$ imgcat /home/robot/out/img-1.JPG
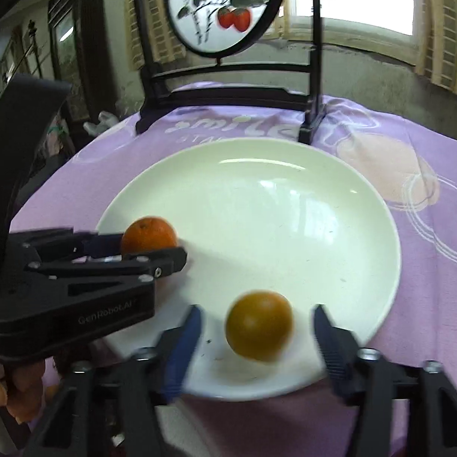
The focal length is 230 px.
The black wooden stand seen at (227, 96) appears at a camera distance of 35.1cm.
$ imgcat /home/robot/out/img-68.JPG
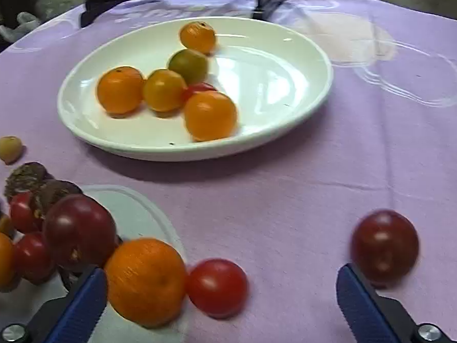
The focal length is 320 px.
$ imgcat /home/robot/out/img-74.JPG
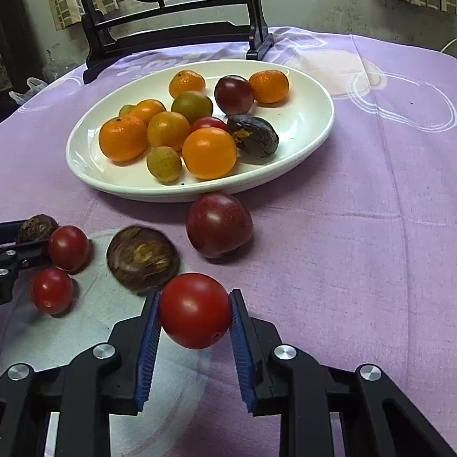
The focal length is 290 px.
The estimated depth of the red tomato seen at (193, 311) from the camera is 10.2cm.
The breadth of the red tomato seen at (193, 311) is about 2.8cm.
